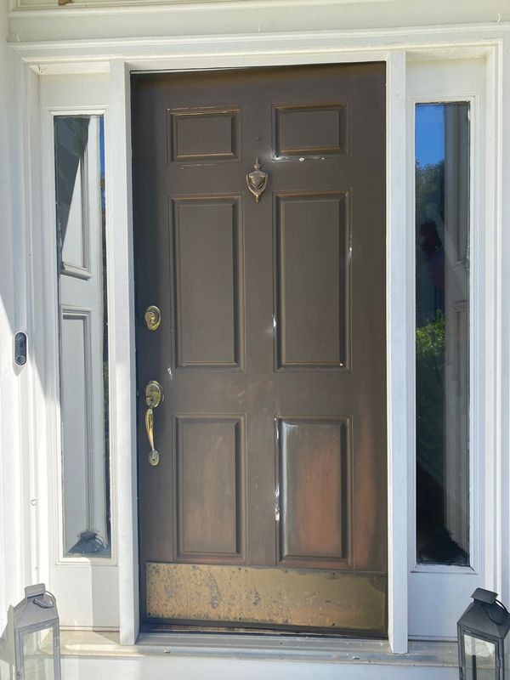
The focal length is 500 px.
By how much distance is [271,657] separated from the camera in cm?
175

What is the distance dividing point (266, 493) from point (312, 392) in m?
0.41

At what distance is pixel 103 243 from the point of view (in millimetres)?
1872

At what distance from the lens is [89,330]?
1894 mm

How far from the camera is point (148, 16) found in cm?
170

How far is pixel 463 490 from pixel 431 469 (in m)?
0.14

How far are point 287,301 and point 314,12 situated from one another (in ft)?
3.18

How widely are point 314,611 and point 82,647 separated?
0.86 m

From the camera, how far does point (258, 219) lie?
1821mm

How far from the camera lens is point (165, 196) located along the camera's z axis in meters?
1.85

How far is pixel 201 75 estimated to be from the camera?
181cm

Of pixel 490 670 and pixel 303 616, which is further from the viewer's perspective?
pixel 303 616

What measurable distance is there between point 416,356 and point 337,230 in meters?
0.53

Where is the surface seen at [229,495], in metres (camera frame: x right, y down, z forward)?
(-0.09, 0.58, 1.87)

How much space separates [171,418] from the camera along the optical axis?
73.9 inches

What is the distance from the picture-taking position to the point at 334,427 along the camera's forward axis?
5.99 ft

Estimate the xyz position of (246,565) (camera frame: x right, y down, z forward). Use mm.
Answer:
(-33, 843, 1866)

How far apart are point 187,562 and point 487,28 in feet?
6.99

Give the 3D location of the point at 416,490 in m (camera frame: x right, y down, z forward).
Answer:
(0.58, 0.55, 1.81)
